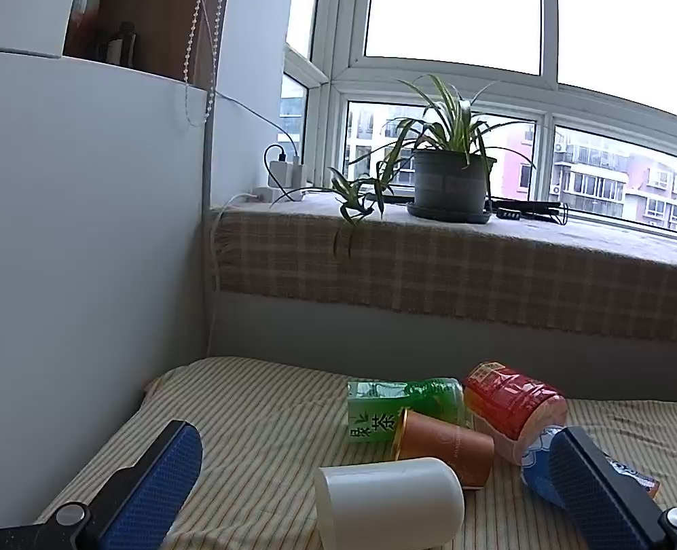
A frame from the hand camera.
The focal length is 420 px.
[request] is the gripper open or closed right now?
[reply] it's open, with a wide gap between its two fingers.
[request] How far off is the red cup at (512, 406) from whoever took this picture? I need it in centimetres.
[reply] 34.7 cm
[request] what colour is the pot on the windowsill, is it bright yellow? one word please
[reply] grey
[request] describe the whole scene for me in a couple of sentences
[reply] several cups and drink containers are lying in a group on a striped cloth in front of a gripper. behind them is a windowsill with a checked cover and a potted plant, and buildings can be seen through the window.
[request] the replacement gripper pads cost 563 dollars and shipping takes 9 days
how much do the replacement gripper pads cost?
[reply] they cost 563 dollars.
